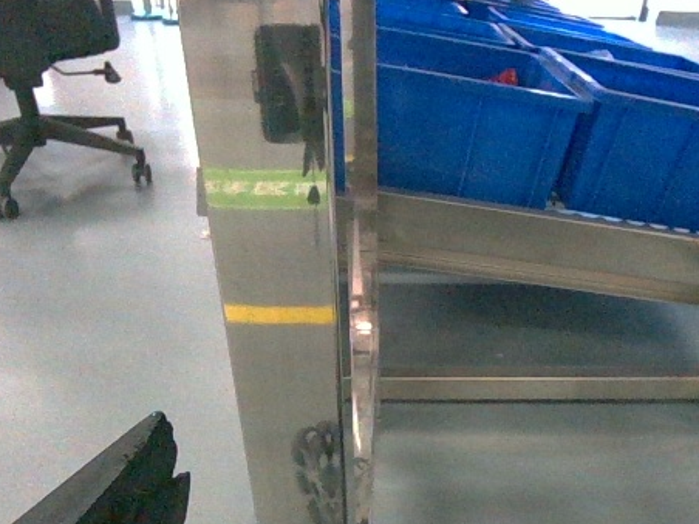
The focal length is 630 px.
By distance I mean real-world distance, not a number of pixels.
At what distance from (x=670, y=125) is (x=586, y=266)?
0.216 metres

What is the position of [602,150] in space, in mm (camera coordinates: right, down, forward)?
(344, -153, 837)

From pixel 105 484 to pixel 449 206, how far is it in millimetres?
773

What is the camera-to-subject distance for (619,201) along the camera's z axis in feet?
2.869

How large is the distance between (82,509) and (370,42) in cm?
64.6

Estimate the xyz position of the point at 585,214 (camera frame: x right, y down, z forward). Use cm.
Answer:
(33.9, -7.0, 88.1)

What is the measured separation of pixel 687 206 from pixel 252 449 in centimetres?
84.1

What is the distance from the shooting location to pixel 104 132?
223.6cm

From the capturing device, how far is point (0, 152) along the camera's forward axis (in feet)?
7.115

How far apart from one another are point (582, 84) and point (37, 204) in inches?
57.40

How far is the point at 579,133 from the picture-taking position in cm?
85.4

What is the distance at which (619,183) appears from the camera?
0.860 meters

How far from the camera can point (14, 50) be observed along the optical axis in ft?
5.157

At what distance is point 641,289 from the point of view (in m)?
0.874

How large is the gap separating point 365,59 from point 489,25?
0.913 metres

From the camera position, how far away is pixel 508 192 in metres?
0.870

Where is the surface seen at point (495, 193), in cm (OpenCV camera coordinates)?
(20.5, -9.6, 87.3)

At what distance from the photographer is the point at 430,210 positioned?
0.832 m
